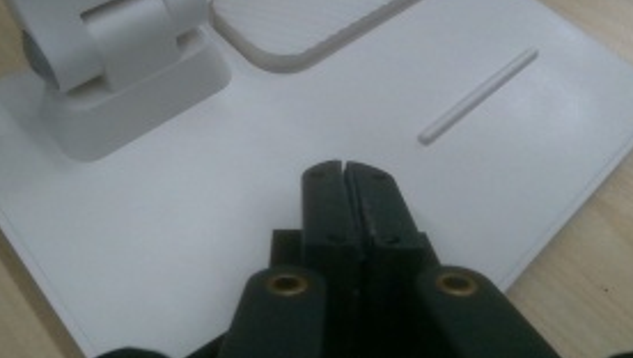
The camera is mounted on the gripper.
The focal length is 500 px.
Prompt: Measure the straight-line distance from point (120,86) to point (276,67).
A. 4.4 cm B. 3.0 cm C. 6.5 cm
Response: A

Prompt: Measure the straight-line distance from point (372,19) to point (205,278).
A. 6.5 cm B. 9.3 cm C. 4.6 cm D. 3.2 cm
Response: B

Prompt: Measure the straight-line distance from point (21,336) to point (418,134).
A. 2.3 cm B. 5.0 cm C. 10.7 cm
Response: C

